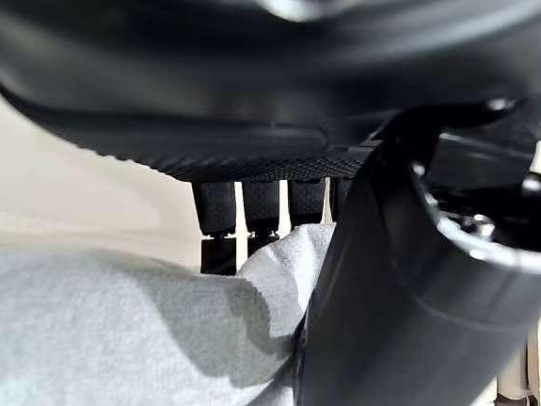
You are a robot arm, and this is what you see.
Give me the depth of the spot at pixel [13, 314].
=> Close to 4.0 in.
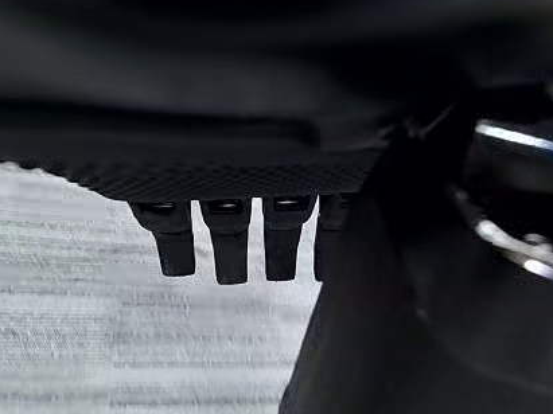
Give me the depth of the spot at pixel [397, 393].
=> Close to 2.5 in.
